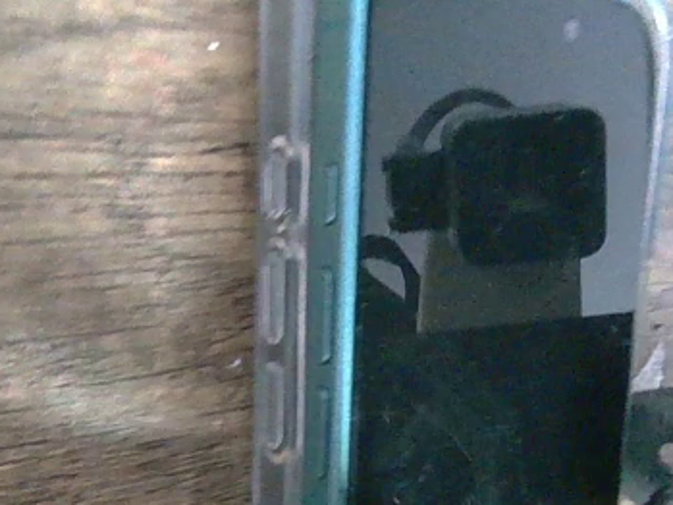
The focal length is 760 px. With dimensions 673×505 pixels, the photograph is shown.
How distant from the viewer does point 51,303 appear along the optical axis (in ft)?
0.279

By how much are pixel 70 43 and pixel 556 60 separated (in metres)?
0.067

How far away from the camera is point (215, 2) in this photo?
9.5 centimetres

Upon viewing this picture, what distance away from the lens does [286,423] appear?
94 millimetres

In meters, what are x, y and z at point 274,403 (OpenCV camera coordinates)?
(-0.008, 0.019, 0.095)

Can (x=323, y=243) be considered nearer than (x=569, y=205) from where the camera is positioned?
Yes

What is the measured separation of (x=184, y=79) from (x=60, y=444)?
0.046 m

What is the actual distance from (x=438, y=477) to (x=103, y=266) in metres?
0.053

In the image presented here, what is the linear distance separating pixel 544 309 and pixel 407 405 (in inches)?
1.15

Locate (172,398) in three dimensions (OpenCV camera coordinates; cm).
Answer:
(-2.1, 1.9, 9.5)

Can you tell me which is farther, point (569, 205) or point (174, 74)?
point (569, 205)

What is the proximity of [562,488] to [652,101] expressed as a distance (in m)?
0.066

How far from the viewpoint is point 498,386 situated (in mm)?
109

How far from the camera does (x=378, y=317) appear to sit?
9.5 centimetres

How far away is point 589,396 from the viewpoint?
12.4 cm

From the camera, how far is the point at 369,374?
9.4 centimetres

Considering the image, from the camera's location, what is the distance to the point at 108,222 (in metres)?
0.089

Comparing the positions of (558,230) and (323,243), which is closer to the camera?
(323,243)

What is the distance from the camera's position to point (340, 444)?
93 millimetres

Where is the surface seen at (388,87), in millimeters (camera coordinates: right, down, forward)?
(6, -20, 94)

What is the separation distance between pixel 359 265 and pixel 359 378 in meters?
0.014
